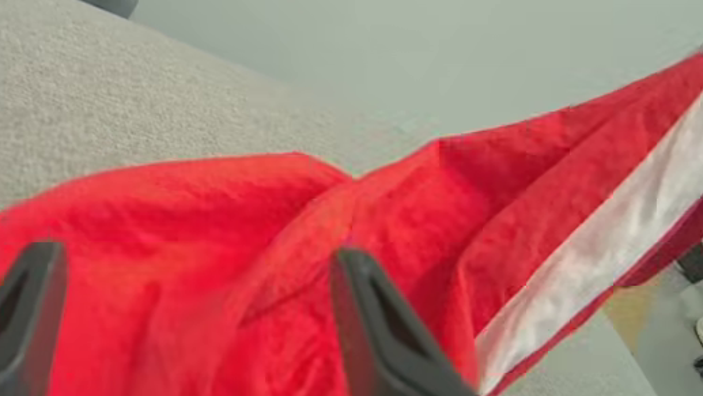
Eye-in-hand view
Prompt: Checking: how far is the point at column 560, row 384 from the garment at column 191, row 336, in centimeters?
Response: 31

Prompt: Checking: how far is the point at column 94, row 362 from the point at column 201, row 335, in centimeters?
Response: 4

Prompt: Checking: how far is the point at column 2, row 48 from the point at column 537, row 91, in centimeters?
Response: 86

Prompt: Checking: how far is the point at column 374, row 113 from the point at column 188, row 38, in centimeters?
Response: 31

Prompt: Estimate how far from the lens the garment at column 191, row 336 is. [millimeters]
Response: 226

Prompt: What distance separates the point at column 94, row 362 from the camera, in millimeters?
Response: 204

